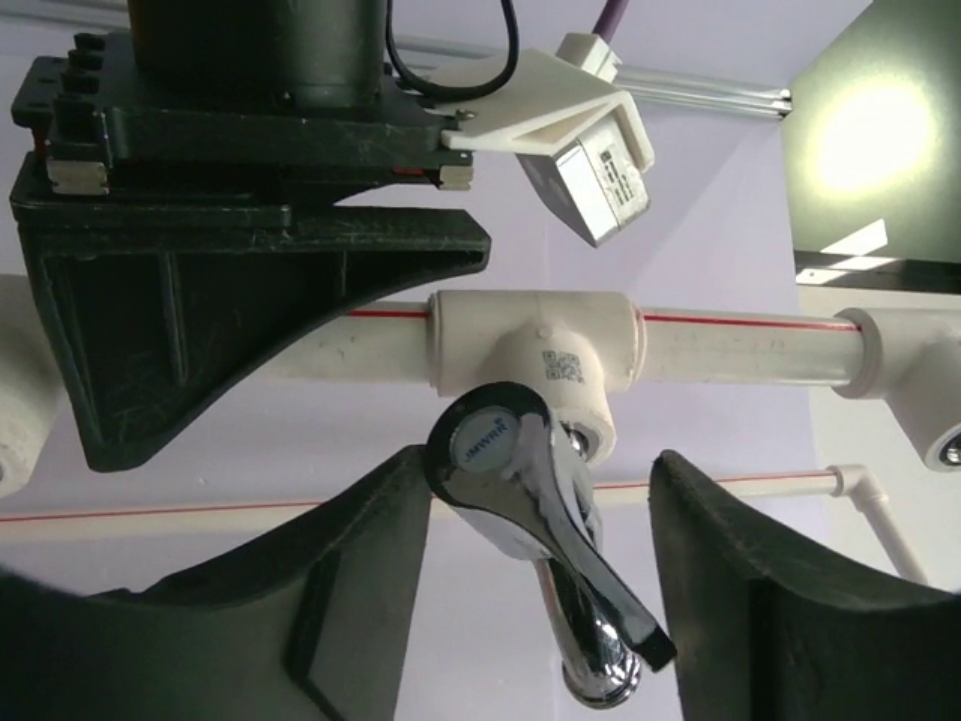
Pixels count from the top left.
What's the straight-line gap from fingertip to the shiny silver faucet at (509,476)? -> 1.6 cm.
